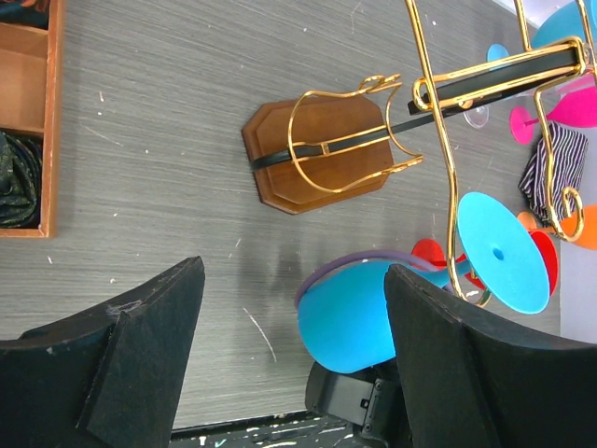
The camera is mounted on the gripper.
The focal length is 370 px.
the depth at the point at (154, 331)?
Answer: Approximately 98 millimetres.
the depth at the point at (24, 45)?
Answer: Approximately 317 millimetres.
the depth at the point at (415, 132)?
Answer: Approximately 567 millimetres.
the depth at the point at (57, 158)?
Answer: Approximately 327 millimetres.
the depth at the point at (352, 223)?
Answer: Approximately 500 millimetres.
